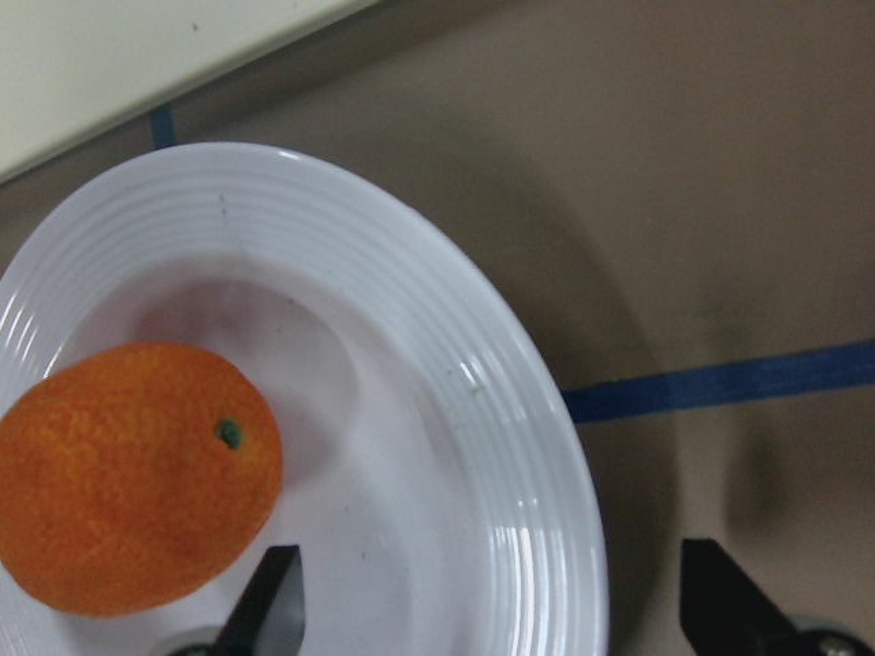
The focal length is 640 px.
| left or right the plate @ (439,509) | left |
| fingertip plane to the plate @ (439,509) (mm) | 14 |
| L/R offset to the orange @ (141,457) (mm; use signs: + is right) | -82 |
